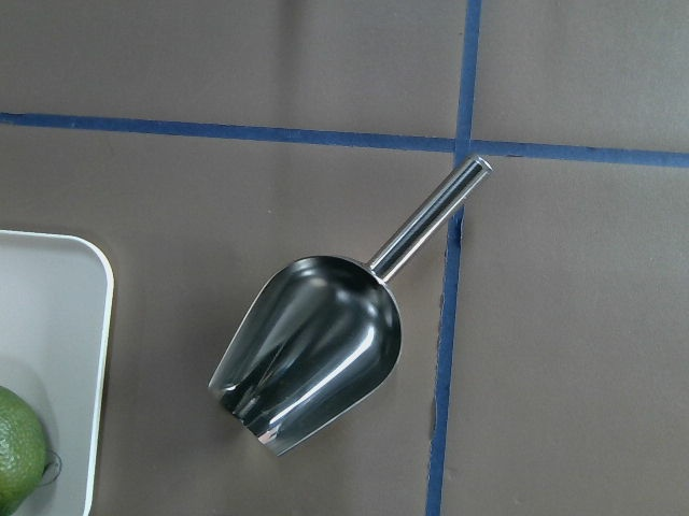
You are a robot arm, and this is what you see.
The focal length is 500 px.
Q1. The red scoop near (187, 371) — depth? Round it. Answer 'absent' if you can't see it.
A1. absent

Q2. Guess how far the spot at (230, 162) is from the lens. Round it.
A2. 14 inches

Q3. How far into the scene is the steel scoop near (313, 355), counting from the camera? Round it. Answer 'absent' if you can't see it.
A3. 13 inches

